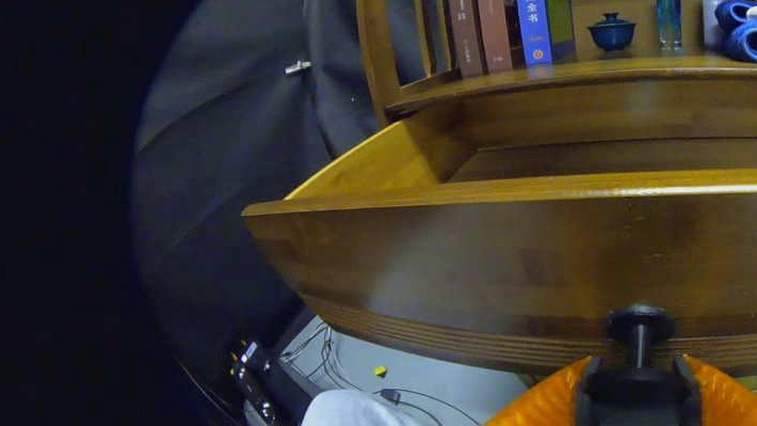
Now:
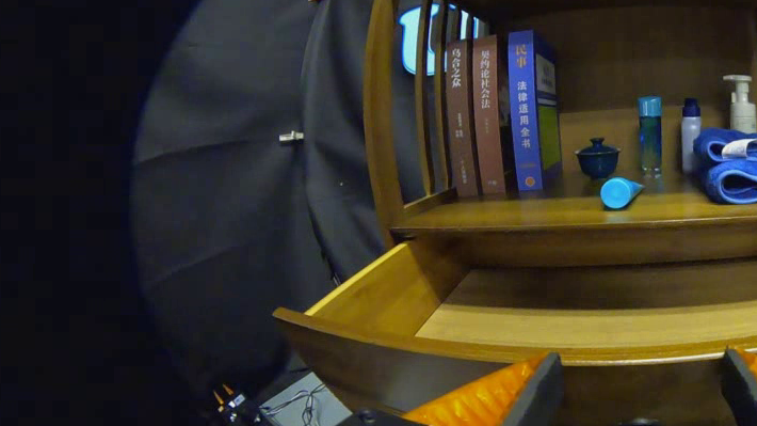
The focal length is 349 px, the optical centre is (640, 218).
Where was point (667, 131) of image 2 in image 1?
[687, 8]
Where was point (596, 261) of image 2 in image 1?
[610, 134]
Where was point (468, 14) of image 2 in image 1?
out of view
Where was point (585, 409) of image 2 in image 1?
[566, 256]
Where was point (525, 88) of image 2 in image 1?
out of view
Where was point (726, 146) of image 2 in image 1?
[751, 9]
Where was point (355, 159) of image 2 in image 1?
[364, 77]
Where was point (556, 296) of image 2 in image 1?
[564, 169]
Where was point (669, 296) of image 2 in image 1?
[689, 167]
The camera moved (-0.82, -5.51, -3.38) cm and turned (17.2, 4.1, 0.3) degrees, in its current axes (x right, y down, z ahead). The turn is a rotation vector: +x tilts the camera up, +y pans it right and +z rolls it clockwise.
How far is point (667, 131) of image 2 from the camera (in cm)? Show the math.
In image 1: (687, 8)
Lens distortion: too large to triangulate
Depth by eye ≈ 63.9 cm
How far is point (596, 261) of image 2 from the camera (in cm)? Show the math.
In image 1: (610, 134)
Lens distortion: too large to triangulate
Depth by eye ≈ 46.3 cm
